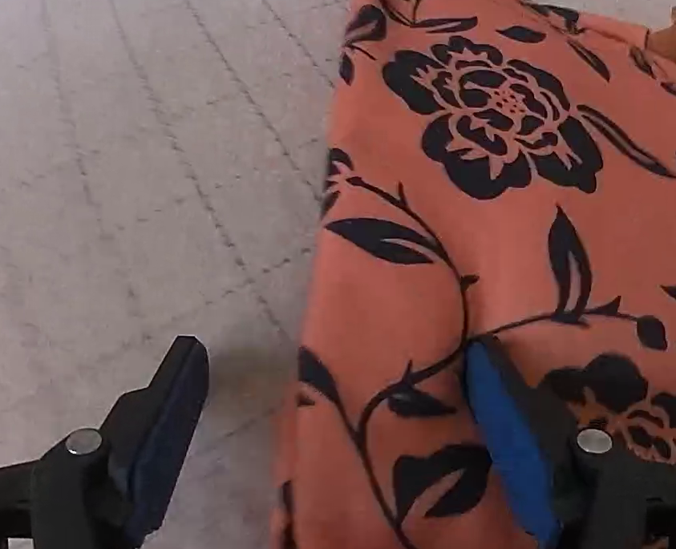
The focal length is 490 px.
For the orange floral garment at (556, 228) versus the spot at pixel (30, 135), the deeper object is the spot at pixel (30, 135).
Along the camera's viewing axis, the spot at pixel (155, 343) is 14.0 centimeters out.
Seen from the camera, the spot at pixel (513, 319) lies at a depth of 12.6 centimeters.
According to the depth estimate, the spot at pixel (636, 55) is 20.6 centimeters from the camera.
